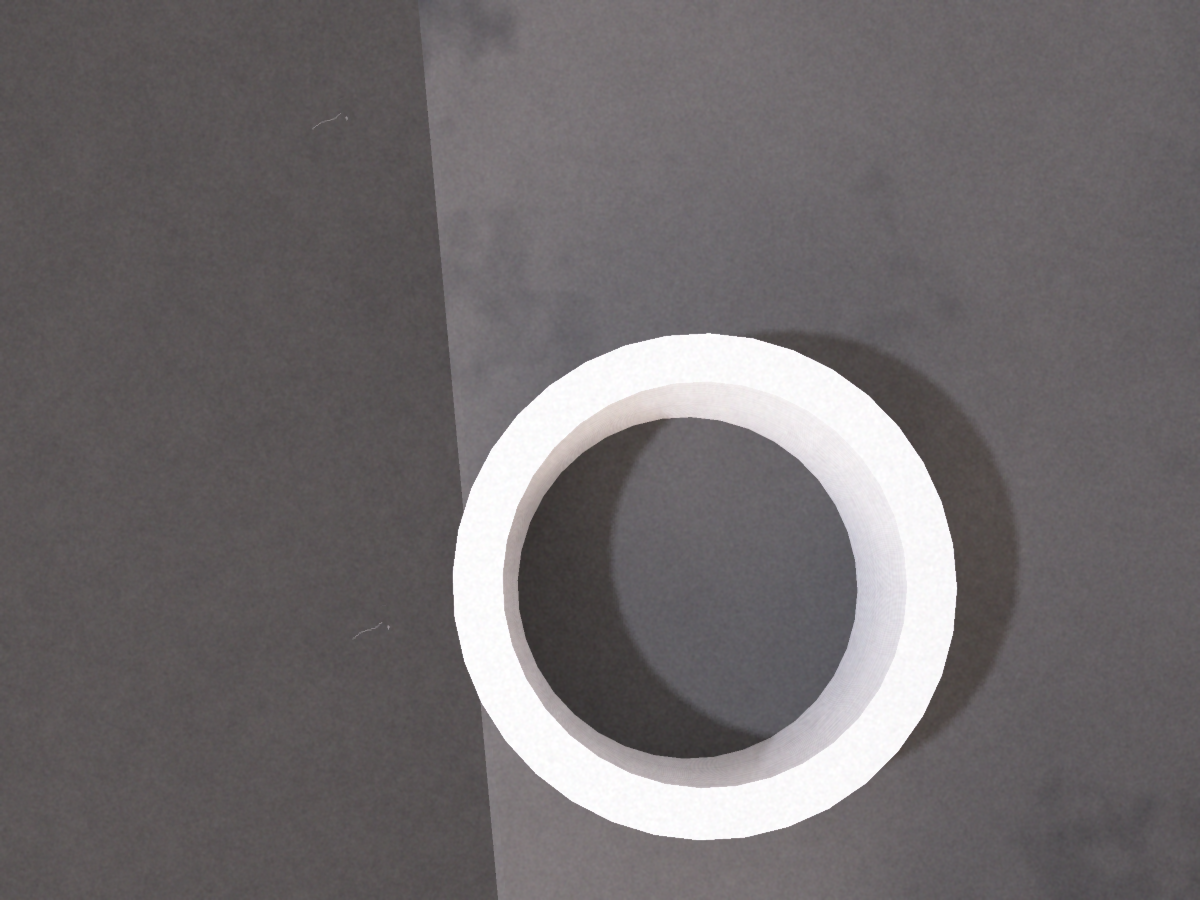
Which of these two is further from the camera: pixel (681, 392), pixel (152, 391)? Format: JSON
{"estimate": "pixel (152, 391)"}
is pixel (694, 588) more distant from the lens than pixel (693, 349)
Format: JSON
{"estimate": true}
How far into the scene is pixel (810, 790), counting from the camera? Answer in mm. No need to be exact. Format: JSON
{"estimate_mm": 244}
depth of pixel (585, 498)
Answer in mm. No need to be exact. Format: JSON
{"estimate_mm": 299}
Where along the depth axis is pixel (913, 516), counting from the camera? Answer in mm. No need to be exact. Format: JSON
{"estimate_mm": 250}
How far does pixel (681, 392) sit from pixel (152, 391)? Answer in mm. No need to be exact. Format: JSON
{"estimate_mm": 744}
